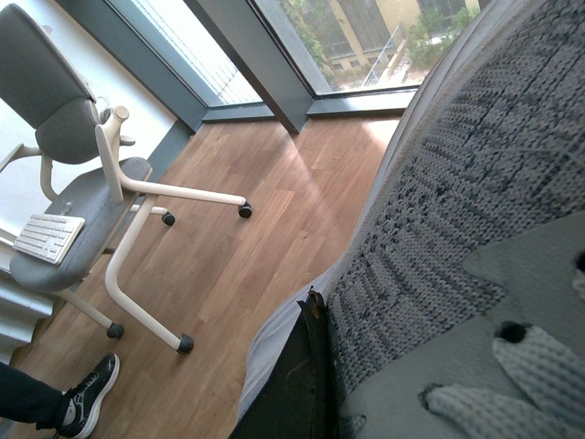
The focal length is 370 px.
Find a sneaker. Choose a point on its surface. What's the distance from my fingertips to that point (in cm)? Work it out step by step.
Where the fingertips would meet: at (324, 301), depth: about 10.2 cm
Sneaker: at (88, 395), depth: about 111.4 cm
Ahead = object depth - fingertip depth = 111.4 - 10.2 = 101.2 cm
Right of the fingertips: about -63.8 cm
Down from the fingertips: about 50.5 cm
Total distance = sqrt(ahead^2 + right^2 + down^2) = sqrt(101.2^2 + (-63.8)^2 + 50.5^2) = 129.9 cm
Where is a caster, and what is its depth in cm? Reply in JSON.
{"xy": [244, 210], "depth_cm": 127.2}
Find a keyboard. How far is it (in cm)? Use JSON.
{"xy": [47, 235], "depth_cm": 96.4}
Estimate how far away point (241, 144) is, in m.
1.686
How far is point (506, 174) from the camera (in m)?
0.070
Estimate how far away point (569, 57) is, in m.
0.073
